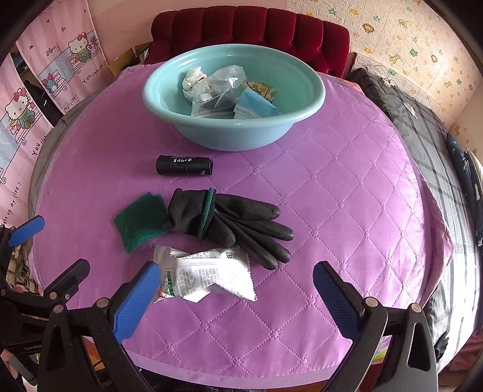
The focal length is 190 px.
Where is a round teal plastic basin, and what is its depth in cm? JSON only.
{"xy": [299, 97], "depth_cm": 25.5}
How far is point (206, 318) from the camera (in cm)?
18.9
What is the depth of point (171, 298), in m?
0.196
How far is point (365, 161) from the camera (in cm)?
26.2
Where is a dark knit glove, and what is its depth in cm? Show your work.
Position in the image: (227, 219)
Edges: (223, 247), (242, 197)
Span in pixels = √((242 - 223)² + (247 - 197)²) = 53 px
True span ≈ 5.9 cm
Distance from the camera = focal length · true span / span in pixels = 190 · 5.9 / 53 = 21.2 cm
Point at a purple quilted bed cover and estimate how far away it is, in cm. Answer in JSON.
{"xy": [344, 181], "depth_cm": 24.8}
